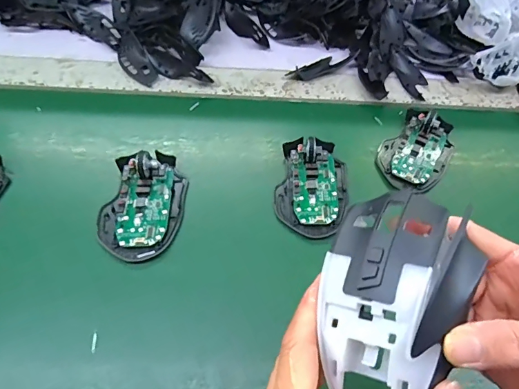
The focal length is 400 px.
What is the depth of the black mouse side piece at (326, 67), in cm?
53.1
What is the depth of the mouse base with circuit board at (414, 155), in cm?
45.5
